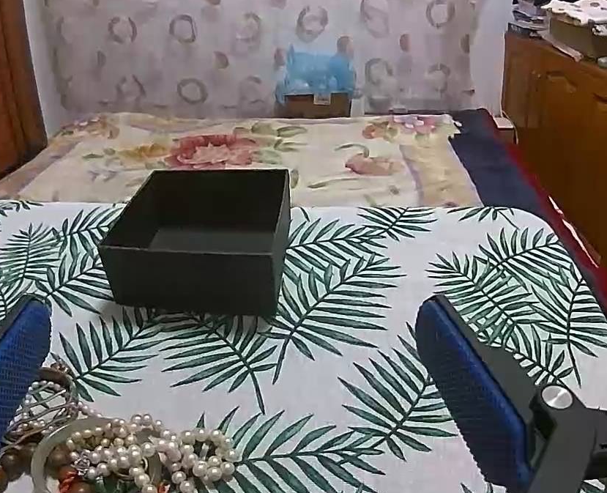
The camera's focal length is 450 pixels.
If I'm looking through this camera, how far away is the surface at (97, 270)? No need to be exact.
The surface at (97, 270) sits about 368 millimeters away.
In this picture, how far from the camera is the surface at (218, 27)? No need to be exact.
Roughly 1963 millimeters.
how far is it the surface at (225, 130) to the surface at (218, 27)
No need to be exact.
I get 867 millimeters.
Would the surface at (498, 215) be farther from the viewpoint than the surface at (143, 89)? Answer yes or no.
No.
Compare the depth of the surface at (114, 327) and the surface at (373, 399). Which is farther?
The surface at (114, 327) is more distant.
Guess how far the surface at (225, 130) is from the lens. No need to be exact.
Around 1429 millimeters.
